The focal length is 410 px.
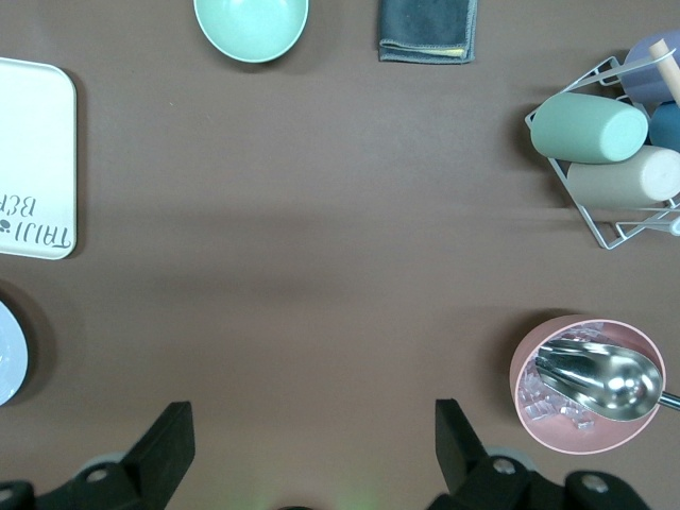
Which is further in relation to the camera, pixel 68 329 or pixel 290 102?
pixel 68 329

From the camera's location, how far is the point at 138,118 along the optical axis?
558mm

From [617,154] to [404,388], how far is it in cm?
42.4

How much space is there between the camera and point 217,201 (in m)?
0.58

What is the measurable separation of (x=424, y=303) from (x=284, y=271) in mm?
212

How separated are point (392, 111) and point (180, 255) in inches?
14.33

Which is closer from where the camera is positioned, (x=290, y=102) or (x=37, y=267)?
(x=290, y=102)

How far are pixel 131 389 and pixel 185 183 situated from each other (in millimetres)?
340

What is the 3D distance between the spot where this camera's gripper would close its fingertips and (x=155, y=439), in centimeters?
6.2

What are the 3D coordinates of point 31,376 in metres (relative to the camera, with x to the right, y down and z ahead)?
(-0.491, 0.189, 0.642)

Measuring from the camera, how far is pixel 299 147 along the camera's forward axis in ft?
1.85

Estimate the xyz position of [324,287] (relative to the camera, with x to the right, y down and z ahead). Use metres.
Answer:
(-0.026, 0.045, 0.606)

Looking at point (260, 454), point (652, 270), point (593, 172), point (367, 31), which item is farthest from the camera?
point (260, 454)

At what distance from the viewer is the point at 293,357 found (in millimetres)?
630

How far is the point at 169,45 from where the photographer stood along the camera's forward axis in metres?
0.54

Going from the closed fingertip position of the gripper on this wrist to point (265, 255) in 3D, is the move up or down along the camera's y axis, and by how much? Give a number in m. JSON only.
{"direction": "up", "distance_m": 0.061}

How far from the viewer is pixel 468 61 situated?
0.54m

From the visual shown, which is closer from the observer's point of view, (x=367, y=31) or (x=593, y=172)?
(x=593, y=172)

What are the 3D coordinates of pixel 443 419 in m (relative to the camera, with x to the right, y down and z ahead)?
(0.033, 0.054, 0.135)

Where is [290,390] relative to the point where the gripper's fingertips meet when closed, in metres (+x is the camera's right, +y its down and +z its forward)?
(-0.070, 0.149, 0.478)

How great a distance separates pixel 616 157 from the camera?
1.383 feet

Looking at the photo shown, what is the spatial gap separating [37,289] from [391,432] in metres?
0.59

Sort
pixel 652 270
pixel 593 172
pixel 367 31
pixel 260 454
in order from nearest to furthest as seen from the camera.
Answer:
pixel 593 172 < pixel 367 31 < pixel 652 270 < pixel 260 454

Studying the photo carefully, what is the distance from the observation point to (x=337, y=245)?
1.946 feet

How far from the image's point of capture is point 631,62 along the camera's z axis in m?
0.47

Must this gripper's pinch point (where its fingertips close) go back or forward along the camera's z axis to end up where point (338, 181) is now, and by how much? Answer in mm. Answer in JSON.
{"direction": "forward", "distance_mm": 410}

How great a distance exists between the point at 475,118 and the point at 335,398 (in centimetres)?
46.2
